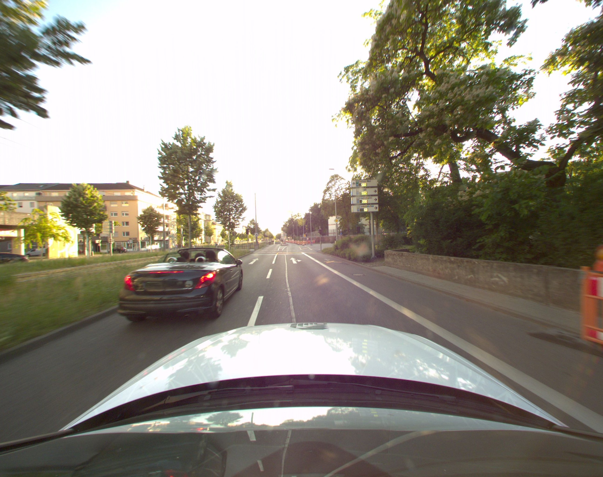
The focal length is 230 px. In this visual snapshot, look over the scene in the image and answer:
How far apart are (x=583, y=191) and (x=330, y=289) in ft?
21.1

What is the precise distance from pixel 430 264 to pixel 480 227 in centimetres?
278

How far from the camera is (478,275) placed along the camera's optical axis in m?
6.22

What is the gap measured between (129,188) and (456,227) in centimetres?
7907

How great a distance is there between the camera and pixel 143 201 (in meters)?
65.0

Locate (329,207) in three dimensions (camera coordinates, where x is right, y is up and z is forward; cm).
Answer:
(266, 331, 2563)

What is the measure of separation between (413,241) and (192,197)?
39.1 ft

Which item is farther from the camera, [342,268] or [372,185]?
[372,185]

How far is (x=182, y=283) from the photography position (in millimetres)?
3858

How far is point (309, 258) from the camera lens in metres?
19.1

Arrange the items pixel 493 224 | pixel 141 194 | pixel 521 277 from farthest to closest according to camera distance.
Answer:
1. pixel 141 194
2. pixel 493 224
3. pixel 521 277

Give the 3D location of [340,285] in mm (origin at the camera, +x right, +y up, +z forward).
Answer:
(1133, -1588, 7476)

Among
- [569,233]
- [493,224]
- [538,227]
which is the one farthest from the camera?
[493,224]

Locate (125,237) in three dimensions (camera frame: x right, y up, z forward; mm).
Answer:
(-49093, -7, 61550)

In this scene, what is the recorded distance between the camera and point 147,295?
3787mm

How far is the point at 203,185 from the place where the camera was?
1194 centimetres

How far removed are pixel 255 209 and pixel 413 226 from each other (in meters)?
32.3

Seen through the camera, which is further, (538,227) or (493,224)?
(493,224)

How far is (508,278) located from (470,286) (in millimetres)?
1197

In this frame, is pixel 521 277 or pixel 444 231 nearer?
pixel 521 277

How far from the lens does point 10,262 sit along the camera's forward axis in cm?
1447

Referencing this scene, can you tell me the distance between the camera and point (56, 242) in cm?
3098

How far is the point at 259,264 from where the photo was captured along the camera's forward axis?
14345mm
